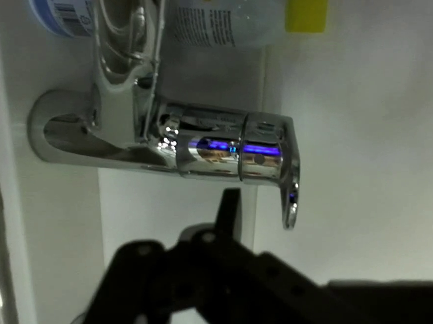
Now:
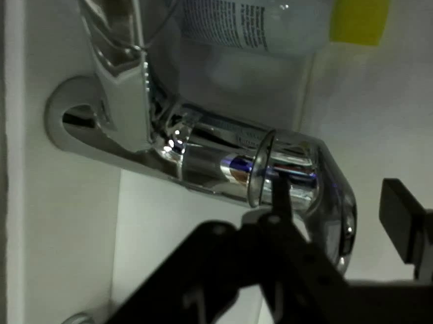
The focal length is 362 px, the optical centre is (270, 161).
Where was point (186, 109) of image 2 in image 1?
[172, 107]
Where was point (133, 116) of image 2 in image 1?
[133, 120]
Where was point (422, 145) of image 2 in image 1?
[366, 109]
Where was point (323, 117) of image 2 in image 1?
[283, 97]
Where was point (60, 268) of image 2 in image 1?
[59, 275]
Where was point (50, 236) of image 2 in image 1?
[47, 245]
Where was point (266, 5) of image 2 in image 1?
[231, 9]
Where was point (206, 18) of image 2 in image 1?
[177, 24]
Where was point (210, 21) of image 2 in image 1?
[181, 26]
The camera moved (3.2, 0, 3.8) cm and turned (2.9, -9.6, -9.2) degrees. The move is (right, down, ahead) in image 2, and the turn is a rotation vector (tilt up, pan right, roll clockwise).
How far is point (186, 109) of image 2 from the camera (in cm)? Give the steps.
Match in image 1: (172, 107)
Lens distortion: small
Without the rotation = (172, 107) rotated by (-2.9, 9.6, 9.2) degrees = (243, 117)
Disparity in x = 243 - 186 = 57 px
Pixels from centre = 243 - 270 = -27 px
Depth = (focal length * move right - pixels from centre * move ahead) / disparity = (362 * 3.2 - (-27) * 3.8) / 57 = (1158.4 - (-102.6)) / 57 = 1261 / 57 = 22.1 cm
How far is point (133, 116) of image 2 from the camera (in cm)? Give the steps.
Match in image 1: (133, 120)
Lens distortion: small
Without the rotation = (133, 120) rotated by (-2.9, 9.6, 9.2) degrees = (205, 124)
Disparity in x = 205 - 133 = 72 px
Pixels from centre = 205 - 270 = -65 px
Depth = (focal length * move right - pixels from centre * move ahead) / disparity = (362 * 3.2 - (-65) * 3.8) / 72 = (1158.4 - (-247)) / 72 = 1405.4 / 72 = 19.5 cm
